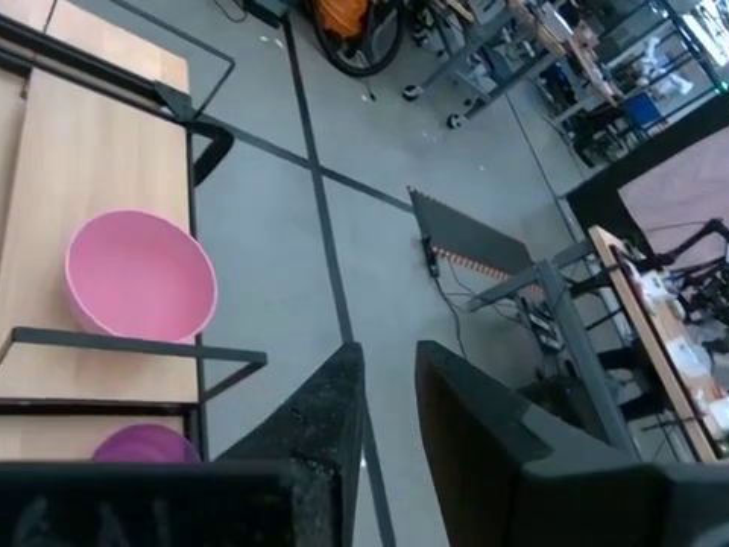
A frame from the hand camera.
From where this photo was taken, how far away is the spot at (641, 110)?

It's about 15.3 feet away.

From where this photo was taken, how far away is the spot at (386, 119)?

It's about 10.8 feet away.

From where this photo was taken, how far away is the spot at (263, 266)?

It's about 6.3 feet away.

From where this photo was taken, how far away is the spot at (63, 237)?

It's about 1.6 feet away.

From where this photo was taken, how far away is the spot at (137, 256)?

It's about 1.7 feet away.

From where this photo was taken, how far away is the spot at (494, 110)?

It's about 16.6 feet away.

